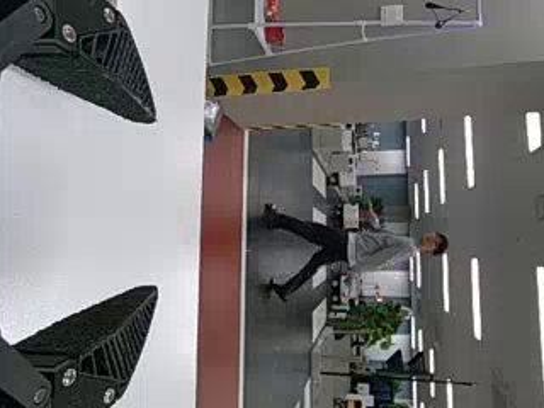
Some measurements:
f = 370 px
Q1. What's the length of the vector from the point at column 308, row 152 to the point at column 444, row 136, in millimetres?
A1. 3500mm

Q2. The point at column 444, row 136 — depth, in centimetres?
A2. 790.0cm

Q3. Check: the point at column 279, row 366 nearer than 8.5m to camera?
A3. Yes

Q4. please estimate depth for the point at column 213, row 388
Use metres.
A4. 2.525m

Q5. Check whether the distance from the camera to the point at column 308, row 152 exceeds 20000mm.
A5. No

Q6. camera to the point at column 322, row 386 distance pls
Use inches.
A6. 270.1in

